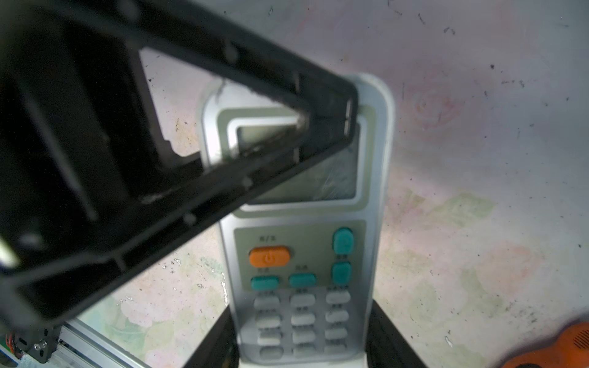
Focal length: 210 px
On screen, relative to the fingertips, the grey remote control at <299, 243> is higher.
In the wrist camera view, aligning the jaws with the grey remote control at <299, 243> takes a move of 0.0 inches to the right and 1.6 inches up.
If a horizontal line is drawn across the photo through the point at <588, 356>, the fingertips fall above it.
